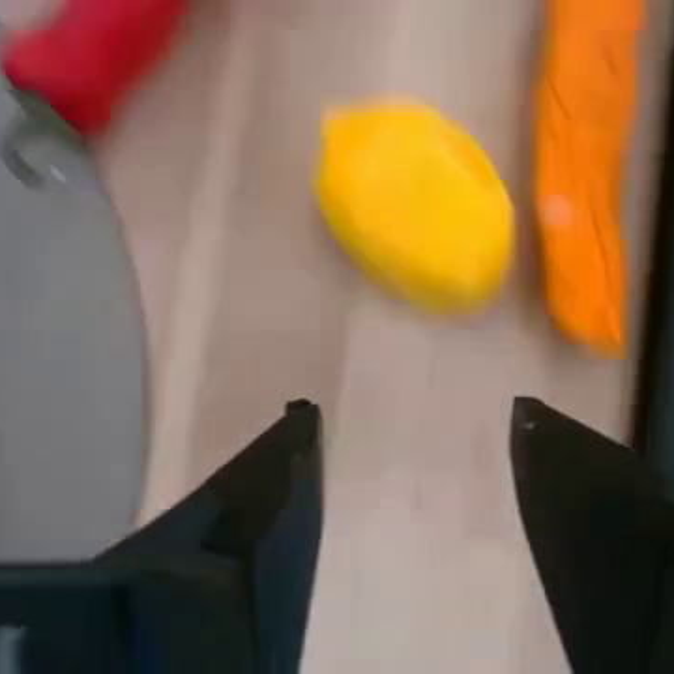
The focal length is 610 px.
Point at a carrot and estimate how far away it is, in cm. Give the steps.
Location: (588, 171)
Edge pixels: (533, 173), (623, 178)
Size in the image = sqrt((623 - 533)^2 + (178 - 173)^2) = 90 px
Physical size ≈ 2.7 cm
Distance from the camera = focal length * physical size / size in the image = 610 * 2.7 / 90 = 18.3 cm
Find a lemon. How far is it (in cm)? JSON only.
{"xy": [416, 203], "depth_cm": 16.5}
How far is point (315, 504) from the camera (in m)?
0.097
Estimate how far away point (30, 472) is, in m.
0.196
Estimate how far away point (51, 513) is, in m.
0.196
